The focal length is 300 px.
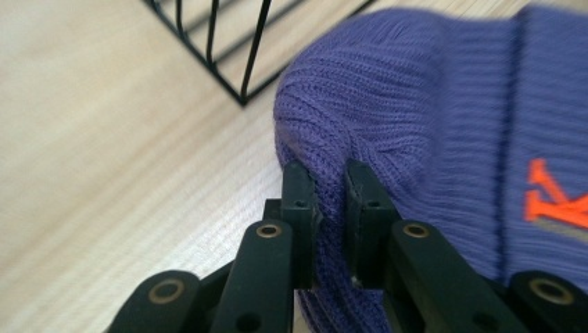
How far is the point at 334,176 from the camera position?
0.101m

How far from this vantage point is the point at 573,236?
146 millimetres

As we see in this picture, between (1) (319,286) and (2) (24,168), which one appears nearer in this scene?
(1) (319,286)

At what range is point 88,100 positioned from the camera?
18.3 centimetres

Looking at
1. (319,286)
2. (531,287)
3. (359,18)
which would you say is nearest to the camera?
(531,287)

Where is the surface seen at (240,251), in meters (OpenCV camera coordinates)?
(-0.011, 0.018, 0.064)

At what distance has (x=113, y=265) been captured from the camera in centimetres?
15.8

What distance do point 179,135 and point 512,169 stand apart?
0.613 feet

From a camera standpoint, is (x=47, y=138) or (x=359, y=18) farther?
(x=47, y=138)

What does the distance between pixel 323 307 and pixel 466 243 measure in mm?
91

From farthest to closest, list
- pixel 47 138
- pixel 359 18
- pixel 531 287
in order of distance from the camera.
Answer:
pixel 47 138
pixel 359 18
pixel 531 287

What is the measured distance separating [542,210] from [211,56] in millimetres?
205

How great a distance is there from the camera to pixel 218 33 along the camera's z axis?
19.4 cm

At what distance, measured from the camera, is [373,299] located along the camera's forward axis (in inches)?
4.00

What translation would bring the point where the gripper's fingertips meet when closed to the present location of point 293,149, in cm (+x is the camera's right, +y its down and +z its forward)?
(-1.0, -1.4, 0.8)

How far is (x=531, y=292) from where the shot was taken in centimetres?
5.5

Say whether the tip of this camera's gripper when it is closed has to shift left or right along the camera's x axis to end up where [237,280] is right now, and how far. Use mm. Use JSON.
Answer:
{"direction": "left", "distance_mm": 20}

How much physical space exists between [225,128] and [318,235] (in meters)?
0.105

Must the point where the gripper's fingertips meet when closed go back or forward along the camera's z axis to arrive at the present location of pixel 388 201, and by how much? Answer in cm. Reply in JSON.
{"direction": "back", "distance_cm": 3.4}

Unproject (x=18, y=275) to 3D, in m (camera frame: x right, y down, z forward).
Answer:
(-0.145, 0.057, 0.157)

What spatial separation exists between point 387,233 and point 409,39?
114mm

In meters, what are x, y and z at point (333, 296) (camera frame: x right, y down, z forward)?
(0.013, 0.042, 0.097)

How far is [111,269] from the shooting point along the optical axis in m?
0.158

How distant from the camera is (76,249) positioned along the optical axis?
0.527 ft

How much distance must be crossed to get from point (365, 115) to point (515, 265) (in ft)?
0.331

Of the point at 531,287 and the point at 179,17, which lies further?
the point at 179,17

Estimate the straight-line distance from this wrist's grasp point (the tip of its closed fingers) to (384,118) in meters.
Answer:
0.053
